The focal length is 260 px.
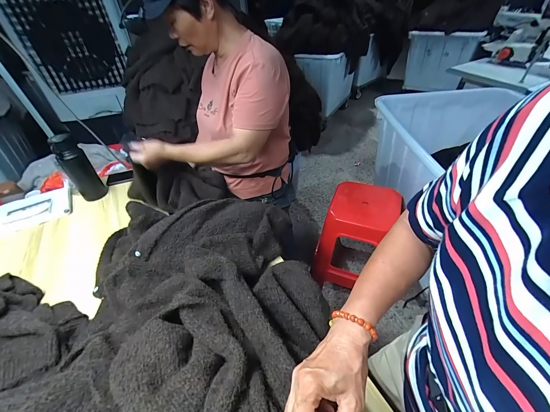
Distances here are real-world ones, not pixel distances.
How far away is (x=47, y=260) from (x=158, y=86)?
2.431 ft

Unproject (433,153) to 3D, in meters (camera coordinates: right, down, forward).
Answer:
(0.951, -0.313, 1.560)

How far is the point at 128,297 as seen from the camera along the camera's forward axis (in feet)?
1.870

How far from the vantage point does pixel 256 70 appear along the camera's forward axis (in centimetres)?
67.2

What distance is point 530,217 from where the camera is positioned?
7.58 inches

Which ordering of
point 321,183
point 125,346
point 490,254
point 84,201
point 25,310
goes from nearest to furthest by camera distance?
point 490,254 < point 125,346 < point 25,310 < point 84,201 < point 321,183

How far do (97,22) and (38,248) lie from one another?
1515mm

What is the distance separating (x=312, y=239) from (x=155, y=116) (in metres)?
1.088

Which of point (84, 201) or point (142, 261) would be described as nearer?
point (142, 261)

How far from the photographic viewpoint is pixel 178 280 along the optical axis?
22.35 inches

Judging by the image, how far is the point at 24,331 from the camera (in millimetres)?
534

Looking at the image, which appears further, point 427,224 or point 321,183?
point 321,183

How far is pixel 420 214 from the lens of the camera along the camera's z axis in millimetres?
356

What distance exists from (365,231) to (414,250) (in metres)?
0.767

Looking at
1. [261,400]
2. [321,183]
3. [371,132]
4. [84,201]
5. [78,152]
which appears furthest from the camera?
[371,132]

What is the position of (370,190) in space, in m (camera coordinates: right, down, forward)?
(0.470, -0.078, 1.282)

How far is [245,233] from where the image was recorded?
69.0 cm

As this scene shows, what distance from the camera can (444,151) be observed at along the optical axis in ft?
5.003

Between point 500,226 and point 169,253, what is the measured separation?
0.626 metres

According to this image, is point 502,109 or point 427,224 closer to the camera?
point 427,224

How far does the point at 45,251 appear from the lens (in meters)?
0.803

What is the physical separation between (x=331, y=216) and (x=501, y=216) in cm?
97.6

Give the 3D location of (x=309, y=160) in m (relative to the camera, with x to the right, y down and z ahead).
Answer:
(0.309, -0.407, 2.316)
